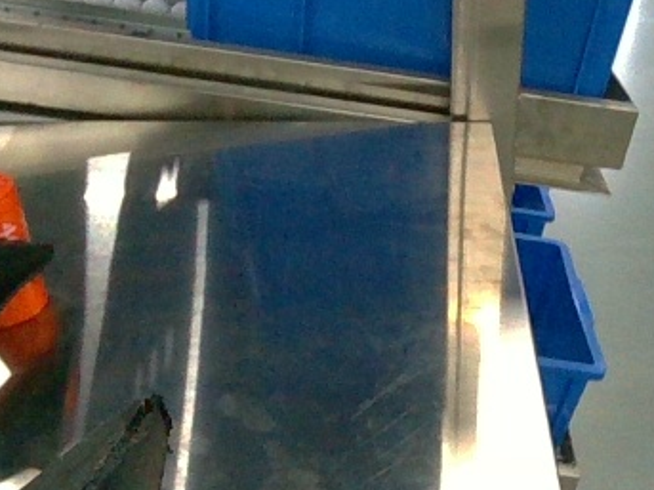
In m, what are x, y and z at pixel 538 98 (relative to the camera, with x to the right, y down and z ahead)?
(0.217, -0.151, 0.771)

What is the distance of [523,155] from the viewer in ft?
2.644

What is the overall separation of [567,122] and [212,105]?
14.28 inches

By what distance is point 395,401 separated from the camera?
1.321 feet

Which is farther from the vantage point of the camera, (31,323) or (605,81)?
(605,81)

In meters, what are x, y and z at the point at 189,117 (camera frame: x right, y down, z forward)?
(-0.137, -0.128, 0.789)

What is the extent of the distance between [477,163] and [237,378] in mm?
329

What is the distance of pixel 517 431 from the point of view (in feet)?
1.240

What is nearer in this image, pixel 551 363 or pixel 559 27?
pixel 559 27

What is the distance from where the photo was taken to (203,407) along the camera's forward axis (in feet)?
1.343

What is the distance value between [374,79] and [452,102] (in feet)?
0.293

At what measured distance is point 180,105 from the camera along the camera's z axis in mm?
781

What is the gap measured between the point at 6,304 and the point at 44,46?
43.1 cm

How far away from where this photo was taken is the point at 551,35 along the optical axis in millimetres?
767

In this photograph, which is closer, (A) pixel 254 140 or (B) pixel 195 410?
(B) pixel 195 410

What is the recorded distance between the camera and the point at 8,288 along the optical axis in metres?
0.447

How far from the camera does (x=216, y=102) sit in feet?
2.543

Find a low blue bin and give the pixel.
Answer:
(563,325)
